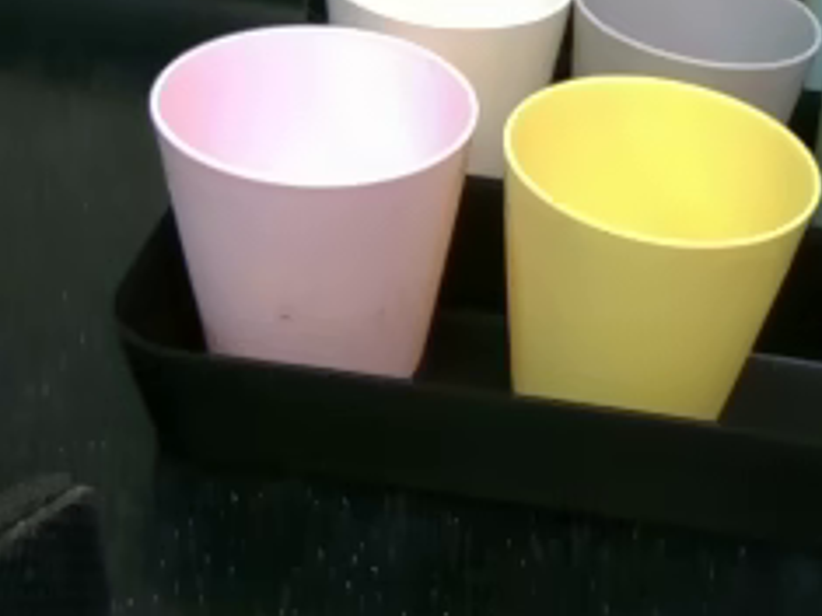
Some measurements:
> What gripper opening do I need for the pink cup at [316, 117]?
around 6.5 centimeters
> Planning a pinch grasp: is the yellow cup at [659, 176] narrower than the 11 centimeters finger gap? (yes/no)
yes
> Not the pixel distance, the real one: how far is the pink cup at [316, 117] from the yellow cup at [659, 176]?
around 9.2 centimeters
